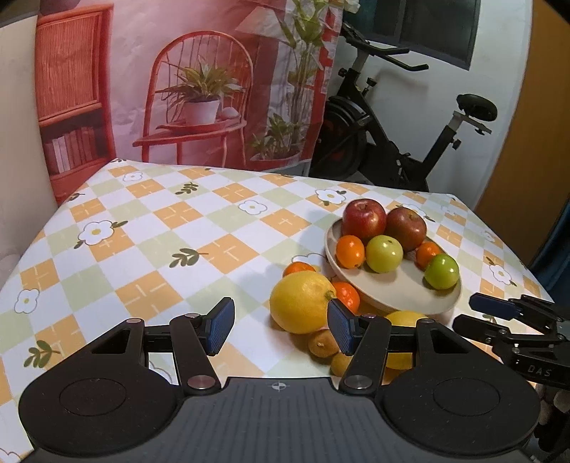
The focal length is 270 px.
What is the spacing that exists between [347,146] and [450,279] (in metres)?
1.343

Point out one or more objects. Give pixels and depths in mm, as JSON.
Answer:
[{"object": "counter", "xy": [142, 249], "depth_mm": 282}]

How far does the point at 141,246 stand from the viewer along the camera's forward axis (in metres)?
0.286

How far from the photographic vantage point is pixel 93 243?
10.68 inches

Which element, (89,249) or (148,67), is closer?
(89,249)

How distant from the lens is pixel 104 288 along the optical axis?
226mm

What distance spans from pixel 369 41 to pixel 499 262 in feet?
5.833

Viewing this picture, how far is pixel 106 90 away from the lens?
0.522m

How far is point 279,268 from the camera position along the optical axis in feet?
0.974

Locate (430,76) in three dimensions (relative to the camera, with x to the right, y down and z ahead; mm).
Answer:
(882, -973, 1185)

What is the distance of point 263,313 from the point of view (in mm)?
243

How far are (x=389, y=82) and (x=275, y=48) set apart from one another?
0.922 m

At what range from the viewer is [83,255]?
252 mm

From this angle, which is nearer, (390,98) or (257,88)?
(257,88)

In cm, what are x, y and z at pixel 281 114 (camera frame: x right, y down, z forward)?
(-0.3, -57.6, 114.1)

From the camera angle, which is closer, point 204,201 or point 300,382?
point 300,382

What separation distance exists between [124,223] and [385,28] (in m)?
2.004

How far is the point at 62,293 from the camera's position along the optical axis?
0.671ft
